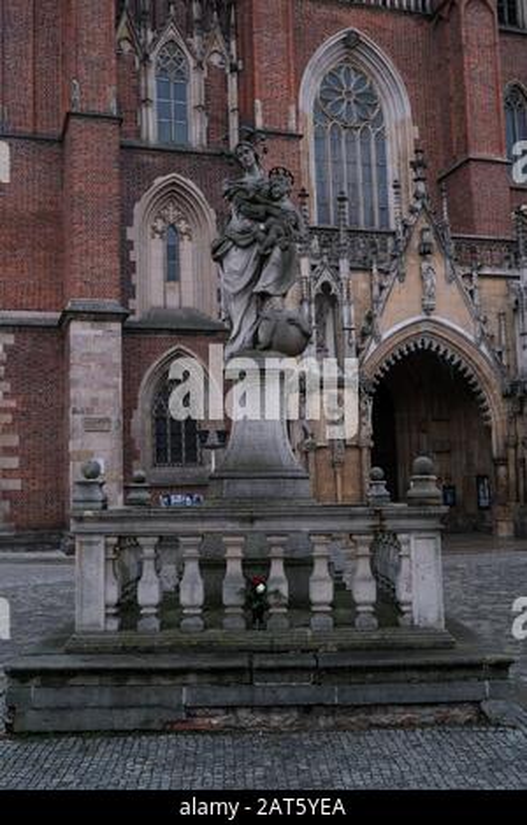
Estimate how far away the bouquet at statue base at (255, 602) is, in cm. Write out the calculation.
Edge pixels: (257, 576), (257, 628)
Real size ≈ 37.6 cm
Apparent size = 628 − 576 = 52 px
Focal length ≈ 880 px
Depth = focal length × real size / apparent size = 880 × 37.6 / 52 = 636.3 cm
